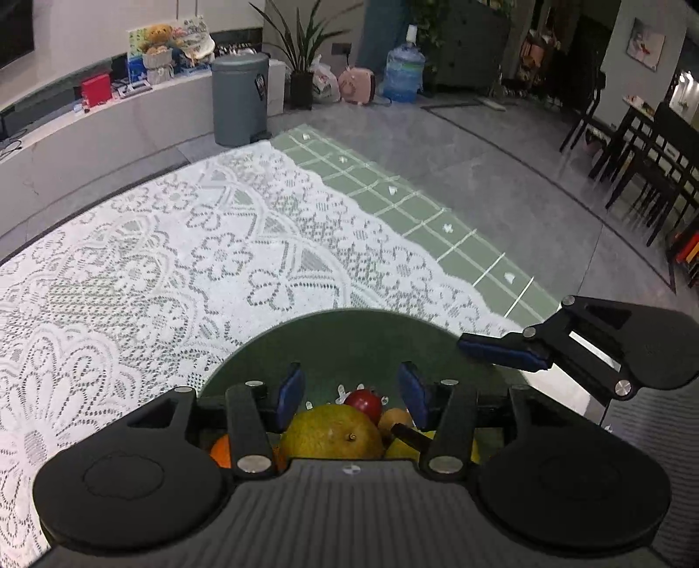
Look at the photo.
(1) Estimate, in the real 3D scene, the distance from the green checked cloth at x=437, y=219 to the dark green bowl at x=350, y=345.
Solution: 0.264 m
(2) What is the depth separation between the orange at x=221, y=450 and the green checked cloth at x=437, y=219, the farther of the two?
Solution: 0.264 m
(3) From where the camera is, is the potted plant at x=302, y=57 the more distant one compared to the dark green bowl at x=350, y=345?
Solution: Yes
